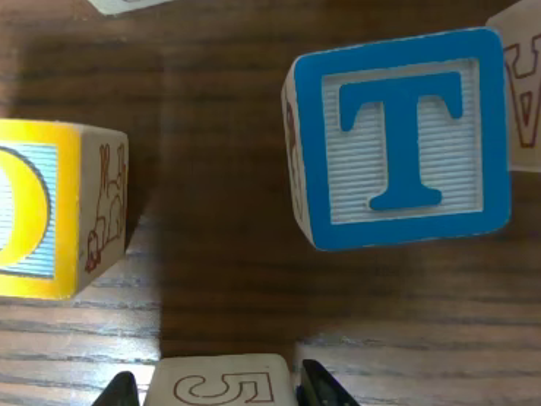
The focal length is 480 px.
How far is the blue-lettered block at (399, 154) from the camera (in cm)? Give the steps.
True size ≈ 3.0 cm
Edges: (388, 41), (409, 241)
Apparent size = sqrt((409 - 388)^2 + (241 - 41)^2) = 201 px
Distance = focal length * true size / apparent size = 480 * 3.0 / 201 = 7.2 cm
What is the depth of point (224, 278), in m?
0.11
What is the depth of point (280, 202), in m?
0.10
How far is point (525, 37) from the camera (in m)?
0.08
